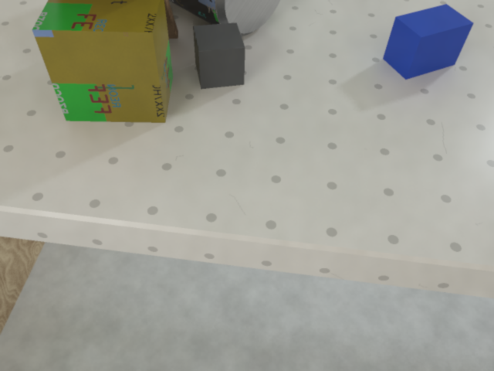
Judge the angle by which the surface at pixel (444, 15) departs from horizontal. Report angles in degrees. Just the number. 0
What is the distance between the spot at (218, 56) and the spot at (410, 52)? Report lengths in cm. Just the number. 13
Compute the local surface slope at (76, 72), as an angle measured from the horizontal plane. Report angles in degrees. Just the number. 90
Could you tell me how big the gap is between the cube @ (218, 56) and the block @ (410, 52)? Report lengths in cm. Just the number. 11
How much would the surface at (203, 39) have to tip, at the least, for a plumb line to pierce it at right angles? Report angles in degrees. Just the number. 0
